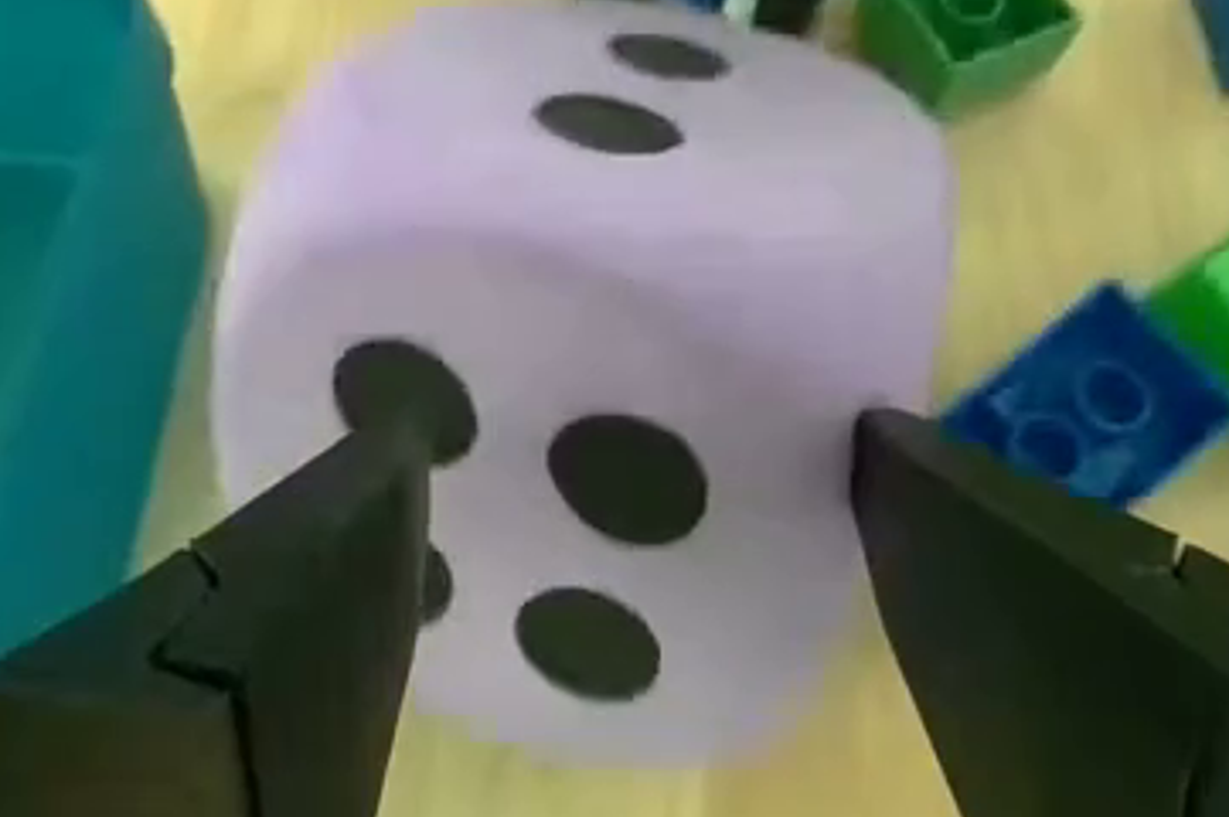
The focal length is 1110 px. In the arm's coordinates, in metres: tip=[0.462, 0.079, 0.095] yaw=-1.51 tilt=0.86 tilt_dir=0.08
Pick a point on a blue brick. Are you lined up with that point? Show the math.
Blue brick: at (1104, 406)
Going straight down, the gripper lands at: (634, 442)
Gap right in the image ≈ 0.086 m
Gap up in the image ≈ 0.033 m
Image right, in the arm's axes = (cos(yaw), sin(yaw)) = (cos(-1.51), sin(-1.51)) = (0.061, -0.998)
Image up, in the arm's axes = (-sin(yaw), cos(yaw)) = (0.998, 0.061)
Move = gap right · image right + gap up · image up = 0.086 · (0.061, -0.998) + 0.033 · (0.998, 0.061) = (0.038, -0.084) m
Target = tip + move = (0.462, 0.079) + (0.038, -0.084) = (0.500, -0.005) m
Distance to move = √(0.038² + (-0.084)²) = 0.092 m
Lined up (within 0.02 m)? 0.092 ≥ 0.02, so no
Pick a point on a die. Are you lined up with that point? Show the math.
Die: at (587, 253)
Going straight down, the gripper lands at: (634, 442)
Gap right in the image ≈ -0.005 m
Gap up in the image ≈ 0.011 m
Image right, in the arm's axes = (cos(yaw), sin(yaw)) = (cos(-1.51), sin(-1.51)) = (0.061, -0.998)
Image up, in the arm's axes = (-sin(yaw), cos(yaw)) = (0.998, 0.061)
Move = gap right · image right + gap up · image up = -0.005 · (0.061, -0.998) + 0.011 · (0.998, 0.061) = (0.011, 0.006) m
Target = tip + move = (0.462, 0.079) + (0.011, 0.006) = (0.473, 0.085) m
Distance to move = √(0.011² + 0.006²) = 0.013 m
Lined up (within 0.02 m)? 0.013 < 0.02, so yes
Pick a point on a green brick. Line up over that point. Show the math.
Green brick: at (968, 22)
Going straight down, the gripper lands at: (634, 442)
Gap right in the image ≈ 0.076 m
Gap up in the image ≈ 0.113 m
Image right, in the arm's axes = (cos(yaw), sin(yaw)) = (cos(-1.51), sin(-1.51)) = (0.061, -0.998)
Image up, in the arm's axes = (-sin(yaw), cos(yaw)) = (0.998, 0.061)
Move = gap right · image right + gap up · image up = 0.076 · (0.061, -0.998) + 0.113 · (0.998, 0.061) = (0.117, -0.069) m
Target = tip + move = (0.462, 0.079) + (0.117, -0.069) = (0.579, 0.010) m
Distance to move = √(0.117² + (-0.069)²) = 0.136 m
Already lined up (within 0.02 m)? 0.136 ≥ 0.02, so no
